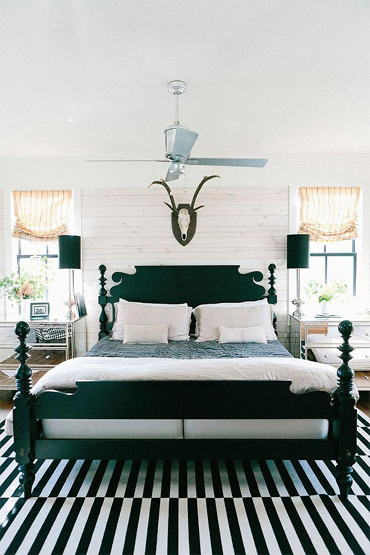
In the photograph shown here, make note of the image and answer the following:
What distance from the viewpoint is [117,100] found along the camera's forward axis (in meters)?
2.95

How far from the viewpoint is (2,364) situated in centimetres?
420

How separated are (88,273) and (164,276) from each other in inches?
38.3

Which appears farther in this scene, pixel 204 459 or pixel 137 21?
pixel 204 459

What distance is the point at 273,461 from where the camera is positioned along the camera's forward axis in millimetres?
2744

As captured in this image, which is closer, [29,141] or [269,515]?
[269,515]

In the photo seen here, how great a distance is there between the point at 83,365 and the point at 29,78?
201 centimetres

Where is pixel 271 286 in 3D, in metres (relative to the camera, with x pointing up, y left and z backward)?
(-0.11, -1.05, -4.55)

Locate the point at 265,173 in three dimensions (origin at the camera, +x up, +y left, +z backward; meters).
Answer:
(1.27, -0.99, -4.58)

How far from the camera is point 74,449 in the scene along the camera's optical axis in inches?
92.5

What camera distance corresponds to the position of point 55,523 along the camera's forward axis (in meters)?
2.12

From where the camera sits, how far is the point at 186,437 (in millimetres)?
2383

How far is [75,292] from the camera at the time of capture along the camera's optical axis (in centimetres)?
470

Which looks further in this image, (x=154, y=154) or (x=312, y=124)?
(x=154, y=154)

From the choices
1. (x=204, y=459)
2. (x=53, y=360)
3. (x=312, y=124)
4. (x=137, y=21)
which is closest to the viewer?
(x=137, y=21)

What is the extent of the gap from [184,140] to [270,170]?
2.44m

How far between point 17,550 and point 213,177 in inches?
135

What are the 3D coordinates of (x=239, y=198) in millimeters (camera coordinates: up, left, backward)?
(968, -663, -4602)

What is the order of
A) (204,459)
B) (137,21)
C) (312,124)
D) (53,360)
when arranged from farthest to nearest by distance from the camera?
(53,360)
(312,124)
(204,459)
(137,21)

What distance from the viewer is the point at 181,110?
317 cm

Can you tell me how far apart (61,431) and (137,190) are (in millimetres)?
3030

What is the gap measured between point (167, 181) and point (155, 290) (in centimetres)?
169

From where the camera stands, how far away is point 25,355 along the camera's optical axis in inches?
95.2
